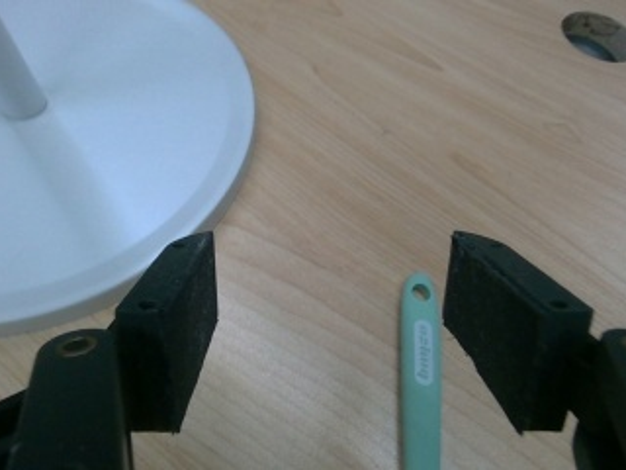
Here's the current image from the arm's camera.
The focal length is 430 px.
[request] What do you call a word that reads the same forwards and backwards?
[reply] A palindrome
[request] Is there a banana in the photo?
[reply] No, there isn't.
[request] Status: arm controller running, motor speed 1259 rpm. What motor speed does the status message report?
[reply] The reported motor speed is 1259 rpm.
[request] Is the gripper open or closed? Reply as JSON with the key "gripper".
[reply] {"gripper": "open"}
[request] I'd like the distance from the camera to the slim mint-green handle @ column 419, row 382. Report lengths in cm.
[reply] Roughly 15.4 cm.
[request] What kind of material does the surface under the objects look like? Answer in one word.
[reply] Wood
